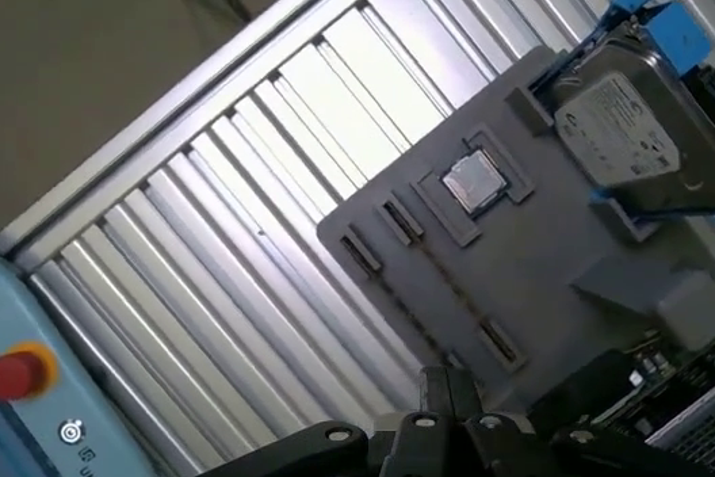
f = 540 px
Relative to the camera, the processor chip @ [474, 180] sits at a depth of 0.358 meters.
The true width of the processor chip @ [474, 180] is 0.034 meters.
